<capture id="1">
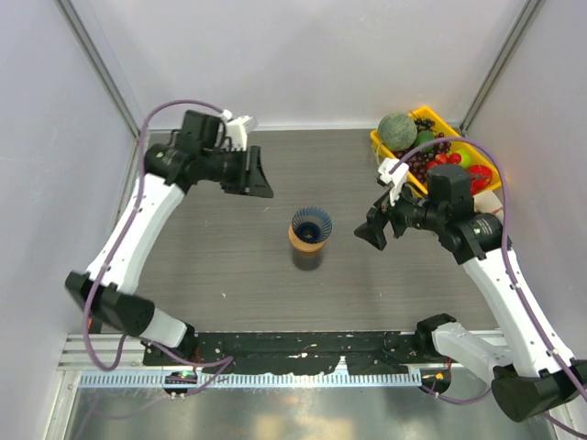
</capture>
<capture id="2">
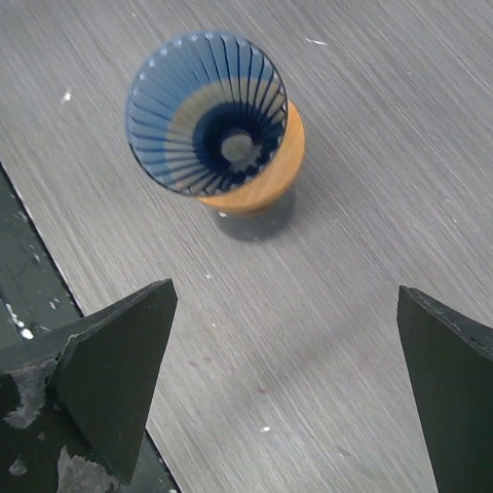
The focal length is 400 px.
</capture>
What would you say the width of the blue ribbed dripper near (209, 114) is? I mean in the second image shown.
11.7 cm

